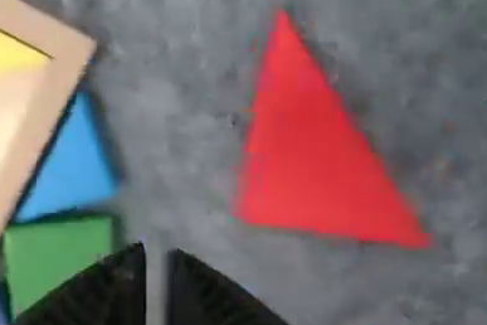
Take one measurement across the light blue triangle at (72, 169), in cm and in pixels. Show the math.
Real size ≈ 2.4 cm
Edge pixels: (46, 156), (114, 192)
Size in the image = √((114 − 46)² + (192 − 156)²) = 77 px
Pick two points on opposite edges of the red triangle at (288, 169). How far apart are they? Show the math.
Real size ≈ 4.5 cm
Edge pixels: (238, 202), (355, 127)
Size in the image = √((355 − 238)² + (202 − 127)²) = 139 px
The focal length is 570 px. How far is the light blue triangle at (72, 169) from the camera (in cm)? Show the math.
Distance = focal length × real size / size in the image = 570 × 2.4 / 77 = 17.8 cm
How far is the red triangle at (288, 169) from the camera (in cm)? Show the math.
Distance = focal length × real size / size in the image = 570 × 4.5 / 139 = 18.5 cm
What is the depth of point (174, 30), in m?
0.180
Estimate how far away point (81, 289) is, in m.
0.108
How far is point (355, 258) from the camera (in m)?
0.199
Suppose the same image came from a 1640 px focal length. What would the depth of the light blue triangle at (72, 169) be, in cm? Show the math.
Distance = focal length × real size / size in the image = 1640 × 2.4 / 77 = 51.1 cm
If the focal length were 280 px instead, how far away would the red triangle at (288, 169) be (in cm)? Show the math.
Distance = focal length × real size / size in the image = 280 × 4.5 / 139 = 9.1 cm
